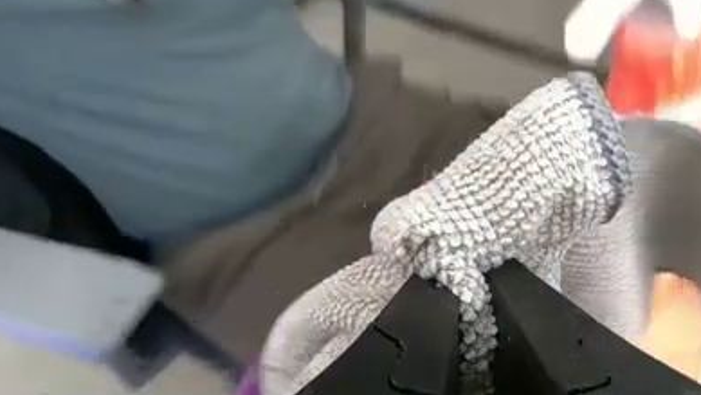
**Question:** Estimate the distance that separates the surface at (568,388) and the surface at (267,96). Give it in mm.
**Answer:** 658 millimeters

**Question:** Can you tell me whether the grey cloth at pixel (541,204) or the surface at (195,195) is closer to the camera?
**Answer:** the grey cloth at pixel (541,204)

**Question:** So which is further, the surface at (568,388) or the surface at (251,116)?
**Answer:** the surface at (251,116)

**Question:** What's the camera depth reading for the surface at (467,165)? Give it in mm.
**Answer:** 100 millimeters

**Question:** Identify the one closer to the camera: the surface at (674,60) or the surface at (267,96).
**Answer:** the surface at (674,60)

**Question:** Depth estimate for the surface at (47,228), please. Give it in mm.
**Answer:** 759 millimeters

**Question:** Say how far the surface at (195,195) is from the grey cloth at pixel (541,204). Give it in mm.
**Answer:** 676 millimeters

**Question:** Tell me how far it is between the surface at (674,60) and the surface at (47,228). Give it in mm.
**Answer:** 730 millimeters

